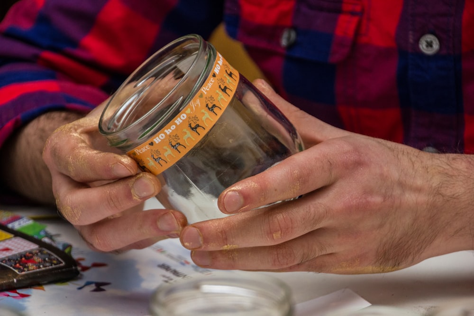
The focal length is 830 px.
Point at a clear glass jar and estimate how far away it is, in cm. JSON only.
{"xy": [195, 125], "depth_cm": 42.9}
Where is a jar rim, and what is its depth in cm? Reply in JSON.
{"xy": [139, 77], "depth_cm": 49.2}
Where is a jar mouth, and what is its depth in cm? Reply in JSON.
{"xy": [156, 90], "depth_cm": 46.8}
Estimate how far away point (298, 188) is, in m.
0.455
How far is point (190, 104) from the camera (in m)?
0.427
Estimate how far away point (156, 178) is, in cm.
45.3
